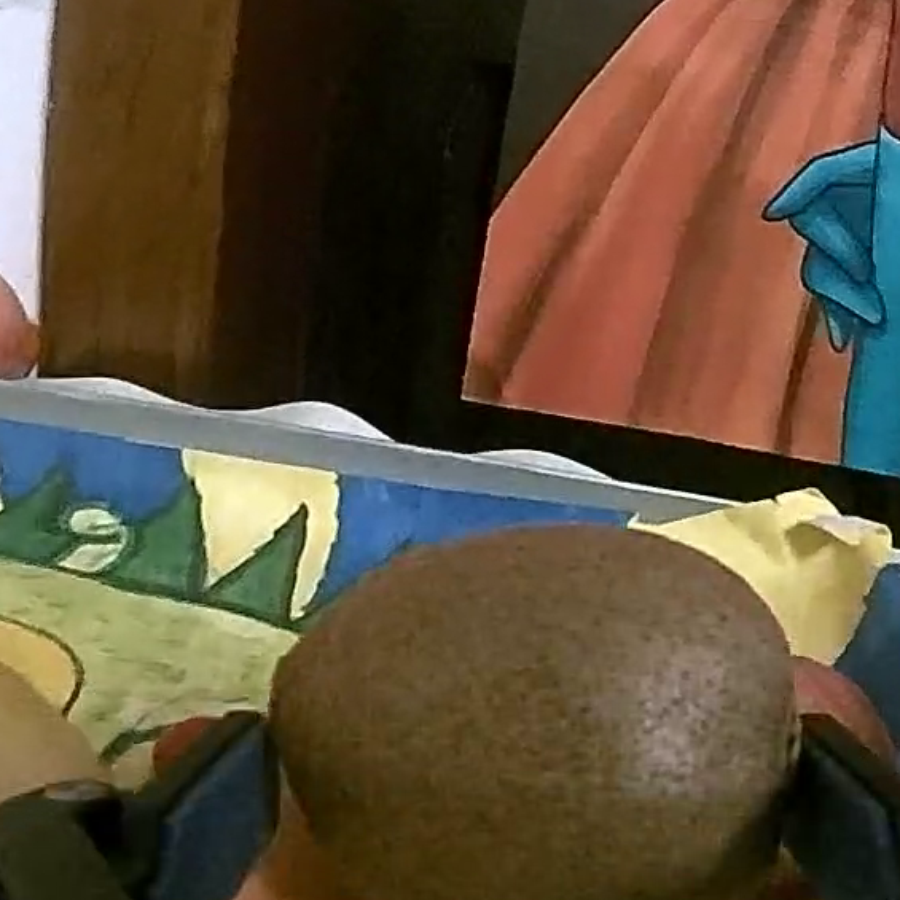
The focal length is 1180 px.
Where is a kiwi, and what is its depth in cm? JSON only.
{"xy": [537, 741], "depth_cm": 12.8}
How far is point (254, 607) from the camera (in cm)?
34.3
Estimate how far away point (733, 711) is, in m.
0.13
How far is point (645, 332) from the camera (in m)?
0.69
